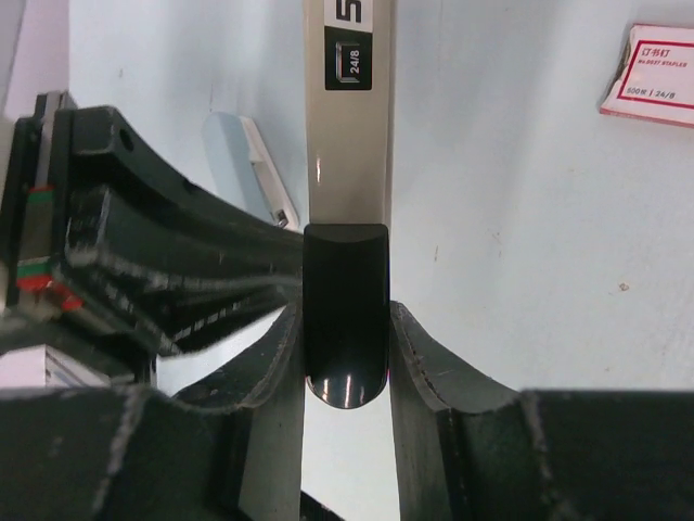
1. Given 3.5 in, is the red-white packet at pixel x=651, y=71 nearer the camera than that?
nope
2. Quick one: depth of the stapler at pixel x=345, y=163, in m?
The depth is 0.124 m.
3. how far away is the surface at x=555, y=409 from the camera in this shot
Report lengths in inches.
1.3 in or so.
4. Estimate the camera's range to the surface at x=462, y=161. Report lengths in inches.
10.1 in.
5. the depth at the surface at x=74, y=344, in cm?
The depth is 14.9 cm.
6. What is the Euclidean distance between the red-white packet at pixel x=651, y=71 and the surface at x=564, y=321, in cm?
Around 13.1 cm.
